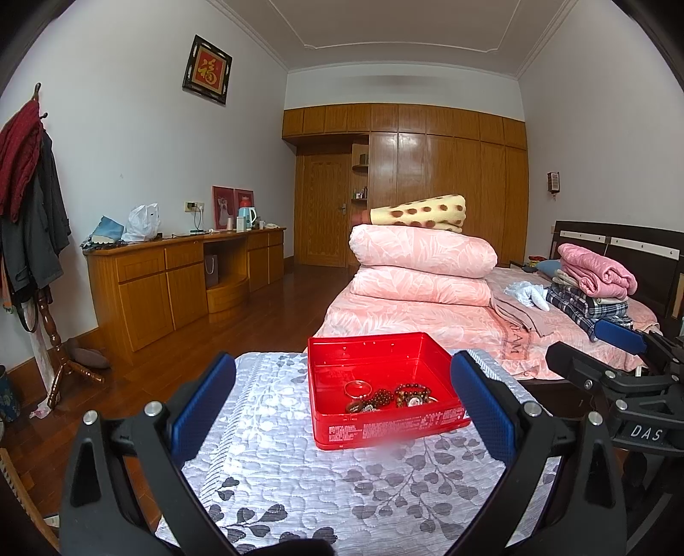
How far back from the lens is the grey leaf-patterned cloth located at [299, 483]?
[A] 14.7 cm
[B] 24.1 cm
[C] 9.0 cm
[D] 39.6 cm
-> B
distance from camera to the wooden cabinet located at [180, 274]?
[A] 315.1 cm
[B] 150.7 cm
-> B
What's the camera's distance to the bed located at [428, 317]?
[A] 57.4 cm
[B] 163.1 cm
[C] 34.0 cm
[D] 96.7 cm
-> D
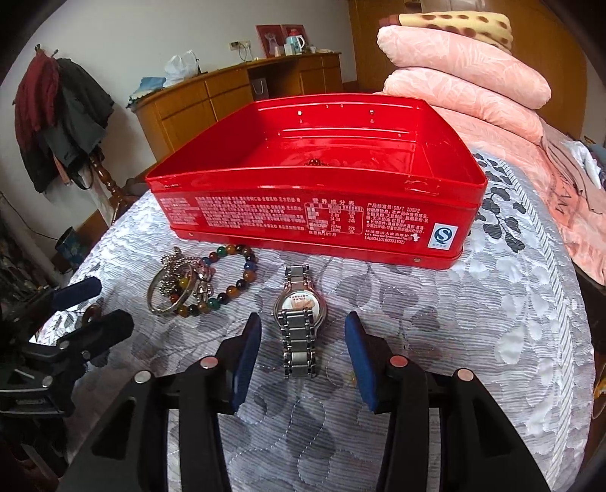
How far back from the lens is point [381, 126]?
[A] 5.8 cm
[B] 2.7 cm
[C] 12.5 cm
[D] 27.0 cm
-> D
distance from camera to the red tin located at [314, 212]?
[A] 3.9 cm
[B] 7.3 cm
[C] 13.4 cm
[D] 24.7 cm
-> C
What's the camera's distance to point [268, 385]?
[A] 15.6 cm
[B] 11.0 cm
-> B
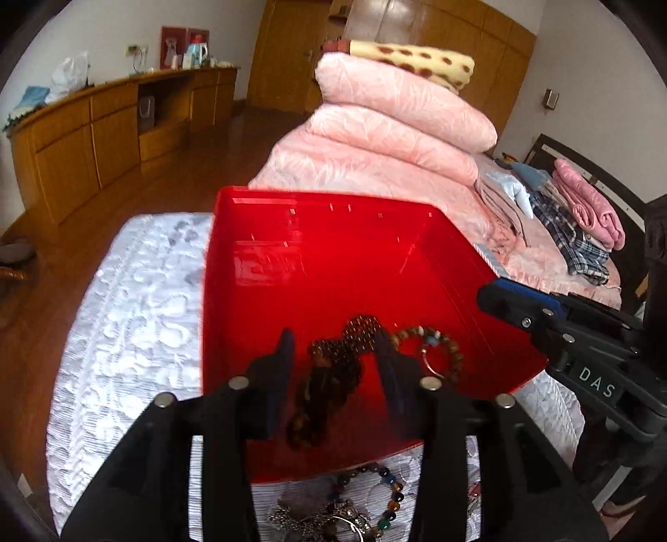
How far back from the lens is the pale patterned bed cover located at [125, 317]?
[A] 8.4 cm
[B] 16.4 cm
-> B
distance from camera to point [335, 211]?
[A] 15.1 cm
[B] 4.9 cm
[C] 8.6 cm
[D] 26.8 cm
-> D
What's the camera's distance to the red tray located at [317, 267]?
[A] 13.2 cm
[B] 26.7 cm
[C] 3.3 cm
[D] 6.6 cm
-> B
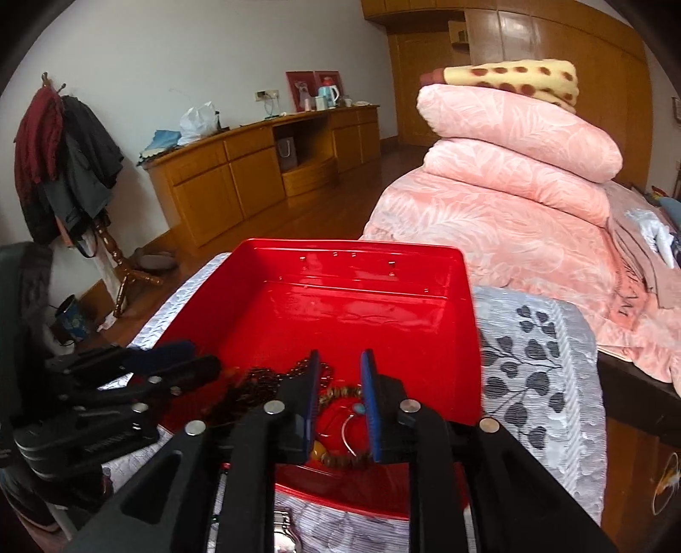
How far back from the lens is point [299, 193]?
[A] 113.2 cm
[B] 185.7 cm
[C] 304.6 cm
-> B
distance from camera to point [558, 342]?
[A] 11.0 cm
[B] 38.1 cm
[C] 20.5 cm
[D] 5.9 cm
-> C
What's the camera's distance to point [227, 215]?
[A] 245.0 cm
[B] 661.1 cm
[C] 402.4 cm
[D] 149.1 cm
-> D
